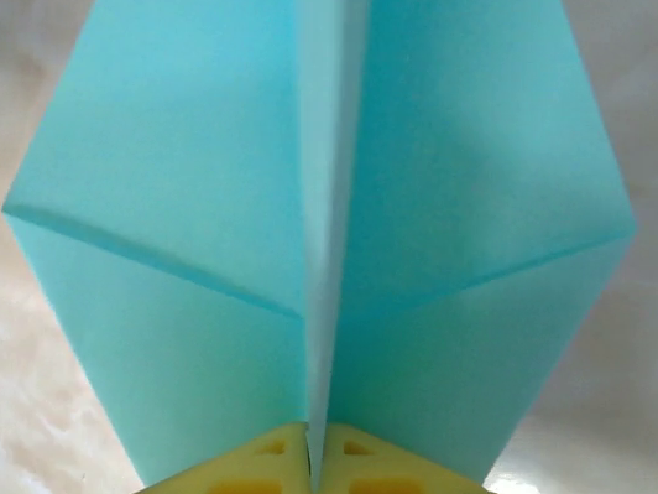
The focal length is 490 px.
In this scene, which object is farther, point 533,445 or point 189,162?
point 533,445

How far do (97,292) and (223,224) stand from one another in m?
0.026

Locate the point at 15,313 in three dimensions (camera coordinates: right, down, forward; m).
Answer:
(-0.099, 0.021, 0.148)

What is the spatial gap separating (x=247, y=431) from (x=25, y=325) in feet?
0.330

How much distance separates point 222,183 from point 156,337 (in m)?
0.029

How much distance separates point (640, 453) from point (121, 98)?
0.130m

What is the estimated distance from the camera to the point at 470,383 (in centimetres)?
8.7

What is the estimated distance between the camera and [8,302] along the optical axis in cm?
14.8

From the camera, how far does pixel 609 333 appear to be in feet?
0.353

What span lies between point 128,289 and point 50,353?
0.285ft

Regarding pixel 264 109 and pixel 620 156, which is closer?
pixel 264 109

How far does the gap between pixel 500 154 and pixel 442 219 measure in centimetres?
1.5

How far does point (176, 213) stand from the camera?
8.0 centimetres

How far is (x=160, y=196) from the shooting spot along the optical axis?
0.266 ft

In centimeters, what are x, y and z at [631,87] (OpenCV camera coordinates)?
(6.3, -3.3, 10.3)

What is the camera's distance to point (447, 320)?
0.081 metres

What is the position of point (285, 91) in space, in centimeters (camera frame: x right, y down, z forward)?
(-0.7, -2.6, 8.2)

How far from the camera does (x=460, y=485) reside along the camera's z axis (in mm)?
66

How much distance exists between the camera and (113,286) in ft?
0.268

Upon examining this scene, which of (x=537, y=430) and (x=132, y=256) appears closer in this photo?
(x=132, y=256)

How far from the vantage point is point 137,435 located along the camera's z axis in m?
0.093
